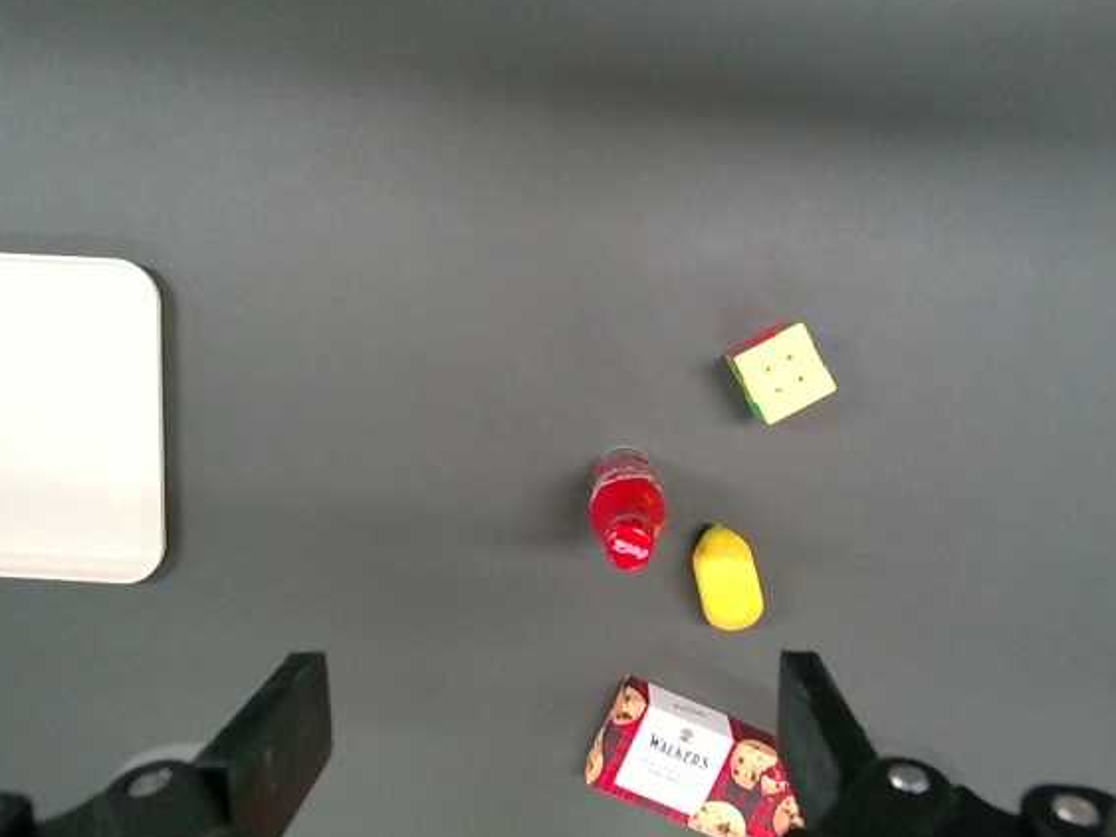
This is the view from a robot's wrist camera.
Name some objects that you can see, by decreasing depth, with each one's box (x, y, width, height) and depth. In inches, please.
- yellow lemon: [692, 526, 71, 105]; 22.9 in
- yellow cube: [725, 323, 112, 101]; 21.9 in
- red bottle: [589, 446, 77, 125]; 18.3 in

